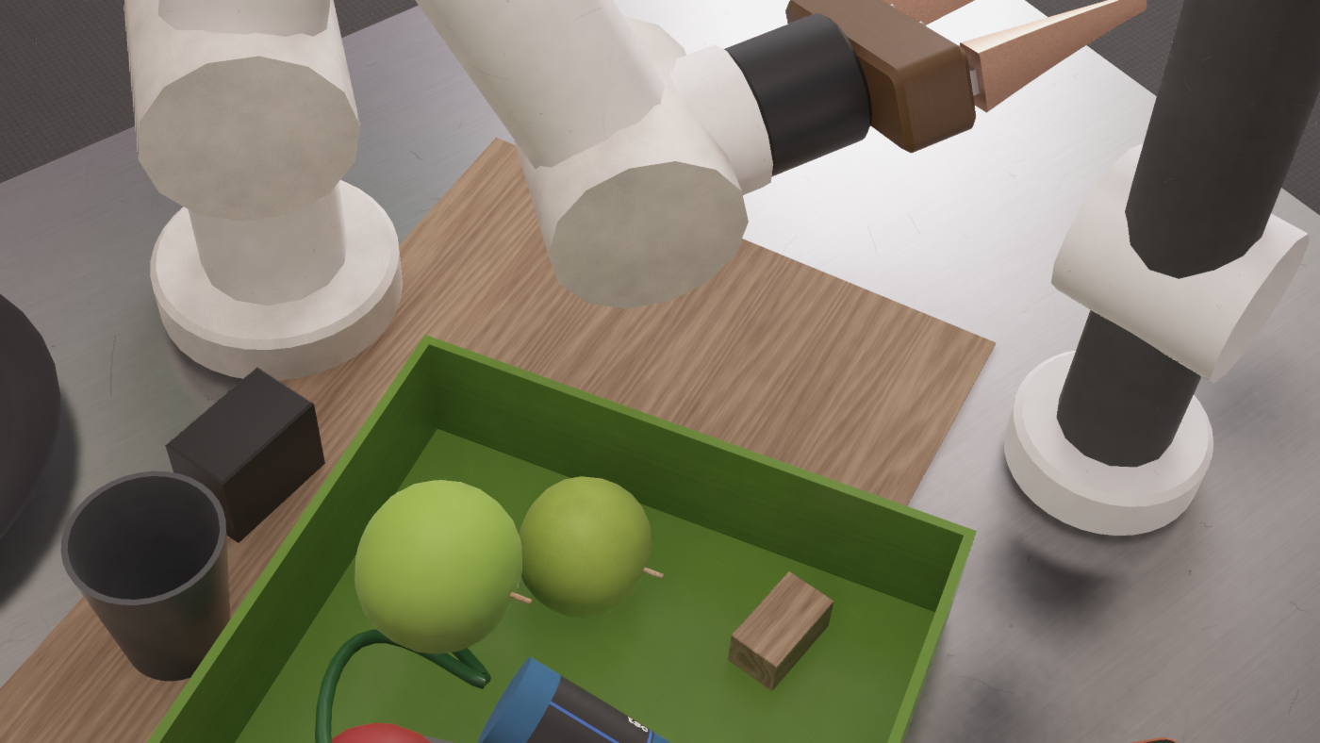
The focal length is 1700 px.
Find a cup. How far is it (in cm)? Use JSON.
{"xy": [149, 559], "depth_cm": 84.5}
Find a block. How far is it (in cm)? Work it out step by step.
Position in the image: (251, 450)
Endpoints: (214, 403), (291, 494)
Size in the image = √((291 - 214)² + (494 - 403)²) = 119 px
Physical size ≈ 6.4 cm
Distance from the camera = focal length · physical size / size in the image = 1700 · 6.4 / 119 = 91.4 cm
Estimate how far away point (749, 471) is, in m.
0.855
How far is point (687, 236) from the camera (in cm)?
89.3
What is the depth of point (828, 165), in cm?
109.5
